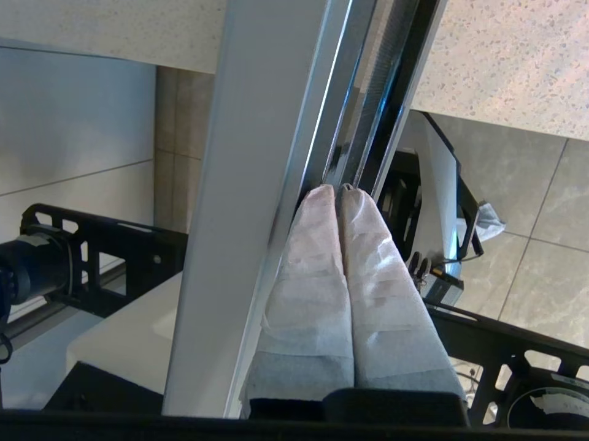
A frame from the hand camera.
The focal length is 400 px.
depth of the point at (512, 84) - 30.4 cm
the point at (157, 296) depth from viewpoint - 36.7 cm
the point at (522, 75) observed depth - 29.9 cm
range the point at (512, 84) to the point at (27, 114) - 99.5 cm
